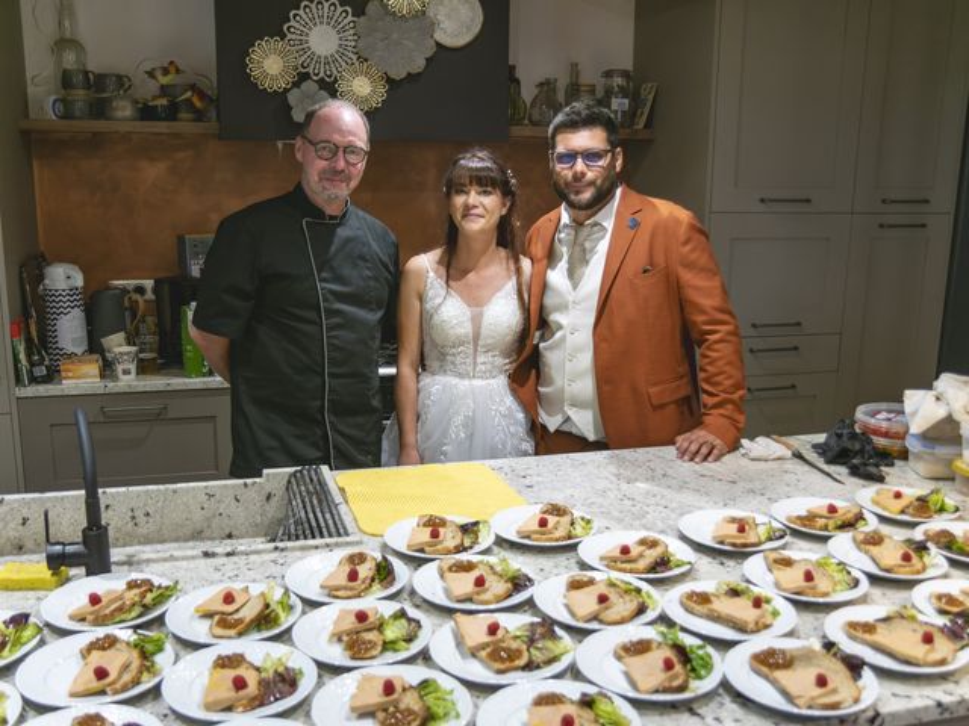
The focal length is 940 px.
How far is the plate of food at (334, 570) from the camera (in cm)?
148.8
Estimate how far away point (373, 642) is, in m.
1.31
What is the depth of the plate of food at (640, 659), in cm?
122.9
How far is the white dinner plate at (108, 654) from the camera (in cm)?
121.4
